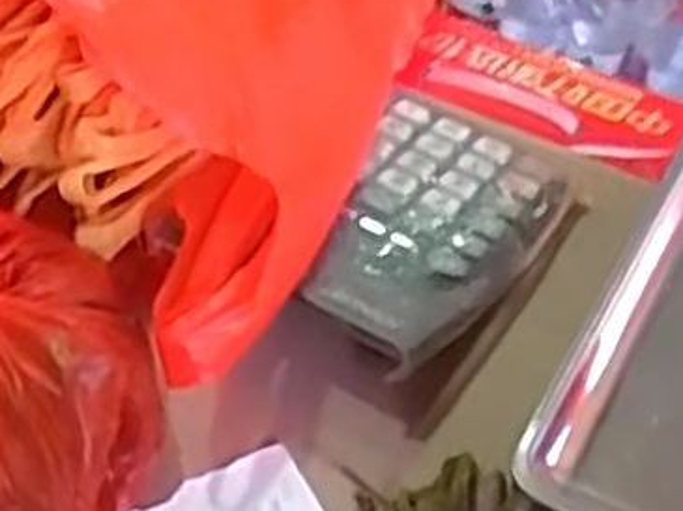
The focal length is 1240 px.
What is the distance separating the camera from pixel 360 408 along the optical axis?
0.624 metres

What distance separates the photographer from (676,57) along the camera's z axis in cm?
176.2

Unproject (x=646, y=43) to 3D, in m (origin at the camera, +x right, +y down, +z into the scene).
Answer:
(0.435, -0.303, 1.829)

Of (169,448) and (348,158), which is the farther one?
(348,158)

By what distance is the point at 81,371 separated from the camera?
1.755 feet

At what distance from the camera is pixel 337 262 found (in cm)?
63.3

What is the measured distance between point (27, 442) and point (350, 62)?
0.896 feet

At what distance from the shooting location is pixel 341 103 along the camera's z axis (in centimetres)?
65.4

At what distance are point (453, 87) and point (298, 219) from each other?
257 mm

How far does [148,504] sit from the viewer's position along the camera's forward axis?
22.52 inches

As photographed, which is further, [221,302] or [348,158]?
[348,158]

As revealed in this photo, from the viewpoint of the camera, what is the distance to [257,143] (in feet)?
2.013

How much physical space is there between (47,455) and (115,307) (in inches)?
3.44

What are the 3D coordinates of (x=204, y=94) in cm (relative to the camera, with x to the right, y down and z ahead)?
(-6.7, -7.9, 60.7)

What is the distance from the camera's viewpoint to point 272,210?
23.79 inches

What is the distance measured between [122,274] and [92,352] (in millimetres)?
91

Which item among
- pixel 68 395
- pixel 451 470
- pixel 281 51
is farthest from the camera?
pixel 281 51

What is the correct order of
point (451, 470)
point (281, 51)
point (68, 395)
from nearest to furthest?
point (68, 395), point (451, 470), point (281, 51)

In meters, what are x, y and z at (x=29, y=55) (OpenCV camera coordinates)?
(-0.164, -0.105, 0.643)

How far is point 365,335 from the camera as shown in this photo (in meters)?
0.592

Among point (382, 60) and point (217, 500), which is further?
point (382, 60)

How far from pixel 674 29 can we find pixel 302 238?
1.327 metres

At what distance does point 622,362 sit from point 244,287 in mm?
165
